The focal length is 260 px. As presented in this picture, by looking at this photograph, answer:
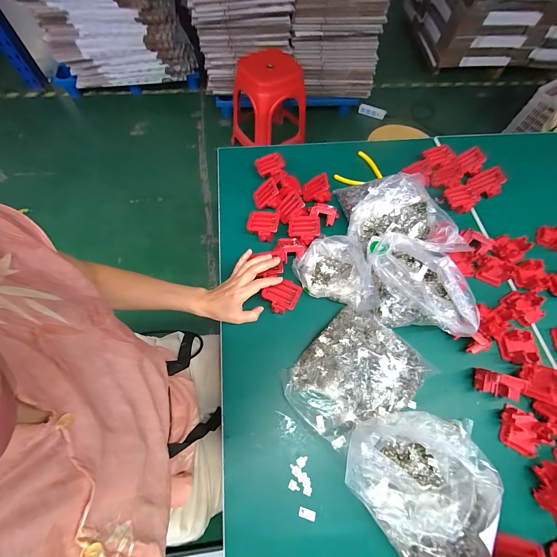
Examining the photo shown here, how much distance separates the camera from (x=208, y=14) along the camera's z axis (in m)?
1.32

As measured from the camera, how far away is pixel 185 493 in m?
0.41

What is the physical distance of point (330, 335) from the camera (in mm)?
467

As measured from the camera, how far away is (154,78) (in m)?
1.75

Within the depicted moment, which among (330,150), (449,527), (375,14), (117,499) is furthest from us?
(375,14)

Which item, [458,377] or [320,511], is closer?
[320,511]

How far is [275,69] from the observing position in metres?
1.37

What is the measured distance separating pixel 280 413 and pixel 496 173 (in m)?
0.71

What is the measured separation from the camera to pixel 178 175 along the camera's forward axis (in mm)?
1679

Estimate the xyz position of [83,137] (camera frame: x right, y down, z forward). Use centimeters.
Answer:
(-131.1, -94.8, 176.4)

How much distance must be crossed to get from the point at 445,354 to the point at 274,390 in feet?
1.05

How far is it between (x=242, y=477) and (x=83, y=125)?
92.21 inches

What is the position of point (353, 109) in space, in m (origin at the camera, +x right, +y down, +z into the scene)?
(0.539, -1.214, 1.890)

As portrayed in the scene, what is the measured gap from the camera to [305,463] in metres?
0.41

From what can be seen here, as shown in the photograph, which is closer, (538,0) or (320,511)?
(320,511)

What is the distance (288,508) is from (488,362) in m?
0.43

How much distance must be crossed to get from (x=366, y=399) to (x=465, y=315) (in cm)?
19.9

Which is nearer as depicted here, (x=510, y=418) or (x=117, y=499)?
(x=117, y=499)

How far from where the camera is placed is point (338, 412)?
0.44 metres

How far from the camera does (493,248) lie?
56.8 cm

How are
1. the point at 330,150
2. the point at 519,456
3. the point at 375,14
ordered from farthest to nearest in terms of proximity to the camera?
the point at 375,14 > the point at 330,150 > the point at 519,456

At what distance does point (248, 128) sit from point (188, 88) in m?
0.85

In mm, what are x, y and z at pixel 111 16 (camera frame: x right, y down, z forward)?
(-954, -1498, 1494)
